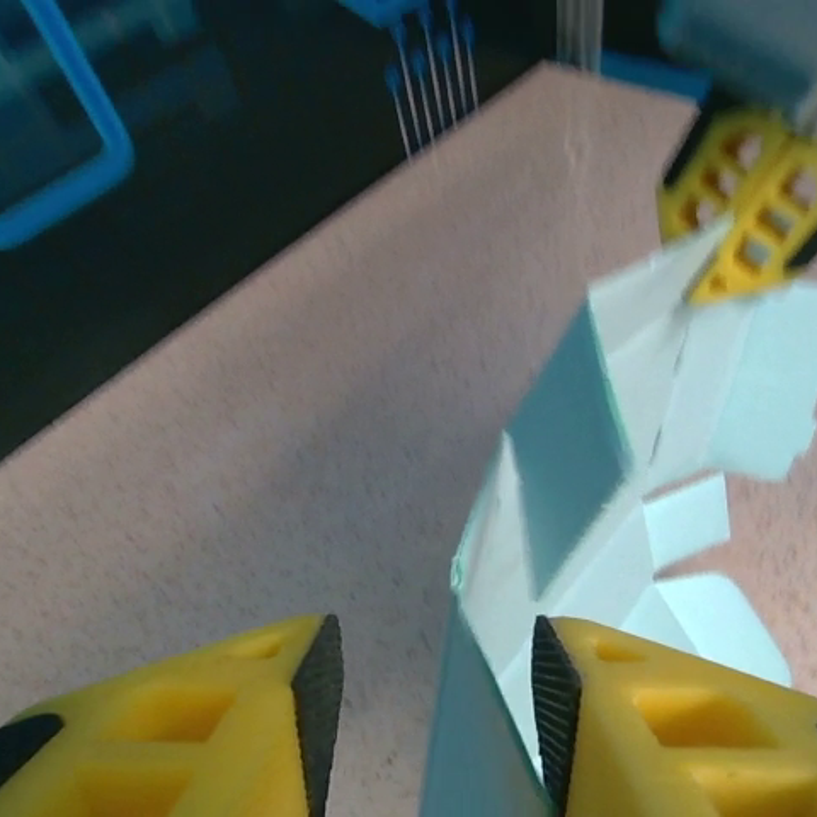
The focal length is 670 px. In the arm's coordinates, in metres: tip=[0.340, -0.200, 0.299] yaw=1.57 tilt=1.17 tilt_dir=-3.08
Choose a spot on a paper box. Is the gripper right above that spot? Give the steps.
Paper box: pixel (656, 392)
Where the gripper would land: below the image
Offset right in the image ≈ 0.069 m
Offset up in the image ≈ 0.134 m
Image right, in the arm's axes = (cos(yaw), sin(yaw)) = (cos(1.57), sin(1.57)) = (0.001, 1.000)
Image up, in the arm's axes = (-sin(yaw), cos(yaw)) = (-1.000, 0.001)
Move = offset right × image right + offset up × image up = 0.069 × (0.001, 1.000) + 0.134 × (-1.000, 0.001) = (-0.134, 0.069) m
Target = tip + move = (0.340, -0.200) + (-0.134, 0.069) = (0.206, -0.131) m
Length of the move = √((-0.134)² + 0.069²) = 0.151 m
Lined up (within 0.02 m)? 0.151 ≥ 0.02, so no
